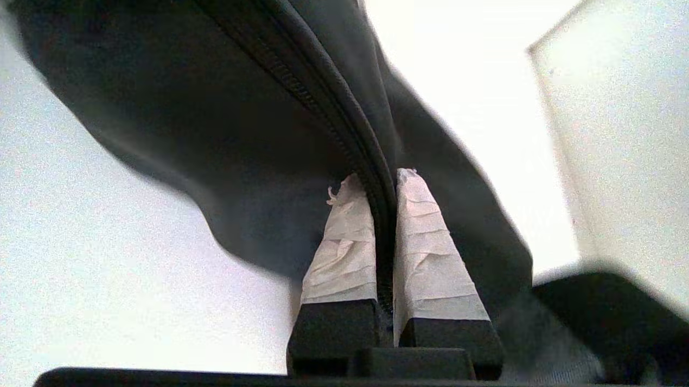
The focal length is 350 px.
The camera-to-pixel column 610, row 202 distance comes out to 17 in.
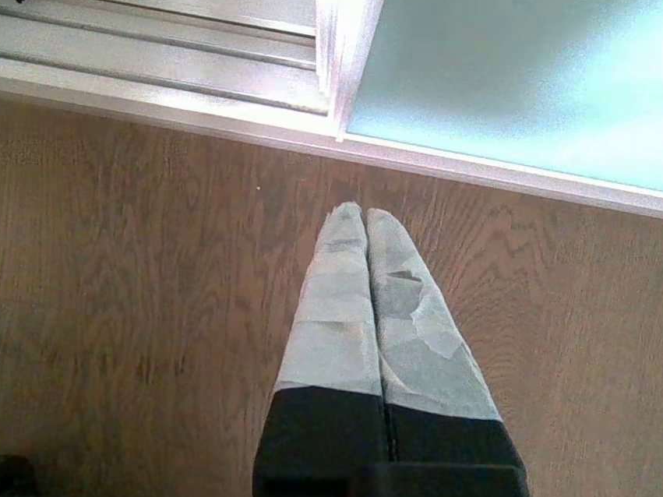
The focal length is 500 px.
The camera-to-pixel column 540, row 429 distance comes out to 22 in.
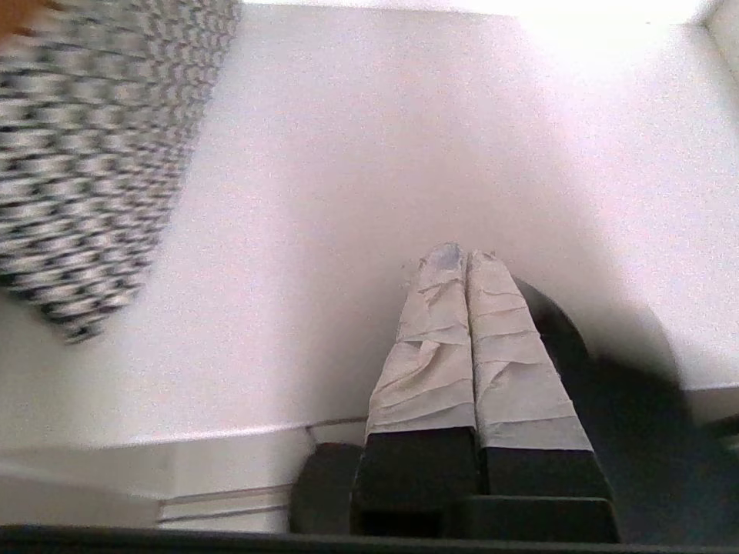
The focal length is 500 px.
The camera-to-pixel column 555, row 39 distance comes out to 23 in.
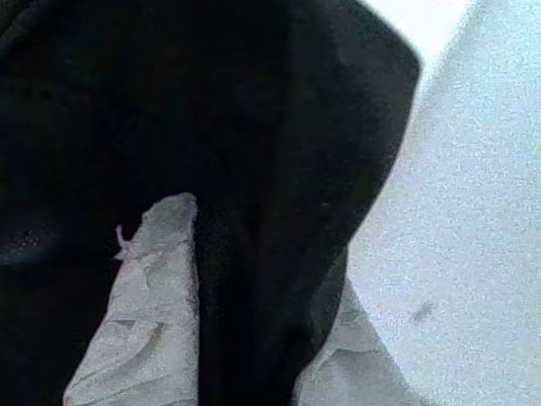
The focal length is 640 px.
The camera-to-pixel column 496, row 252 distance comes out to 22 in.
